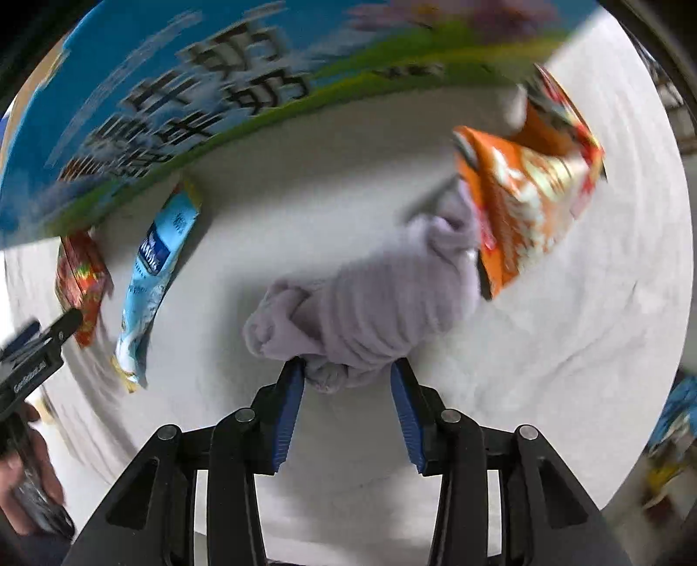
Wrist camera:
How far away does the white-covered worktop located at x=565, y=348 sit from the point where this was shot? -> About 8.7cm
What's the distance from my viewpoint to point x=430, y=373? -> About 10.0cm
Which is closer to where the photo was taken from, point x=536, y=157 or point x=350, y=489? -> Point x=536, y=157
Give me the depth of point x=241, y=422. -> About 6.3cm
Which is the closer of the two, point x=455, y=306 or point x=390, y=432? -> Point x=455, y=306
